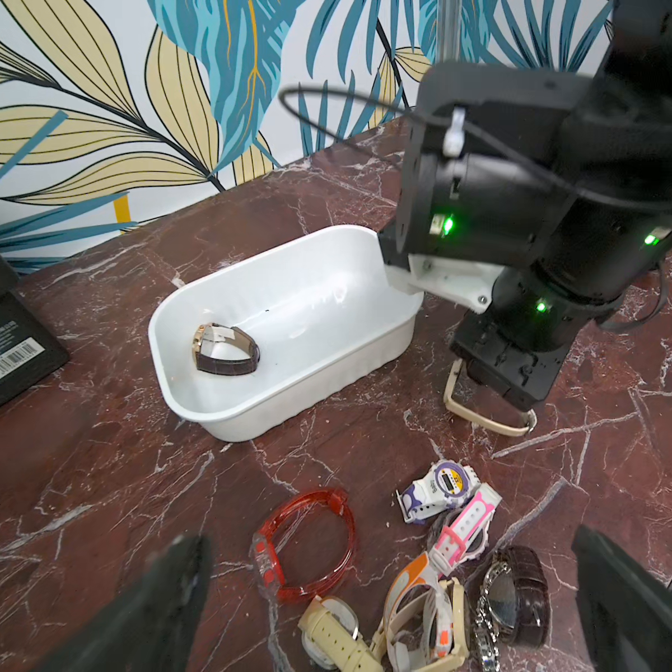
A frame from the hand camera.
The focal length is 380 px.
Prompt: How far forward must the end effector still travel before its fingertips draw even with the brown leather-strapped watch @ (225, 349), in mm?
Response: Still 268 mm.

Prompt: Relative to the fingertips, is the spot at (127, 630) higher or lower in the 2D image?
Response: In the 2D image, the spot at (127, 630) appears lower than the fingertips.

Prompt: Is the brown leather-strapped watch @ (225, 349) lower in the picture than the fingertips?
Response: No.

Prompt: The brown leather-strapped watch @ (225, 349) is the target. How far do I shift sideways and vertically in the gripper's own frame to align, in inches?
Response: It's 6.5 in left and 3.7 in down in the gripper's frame.

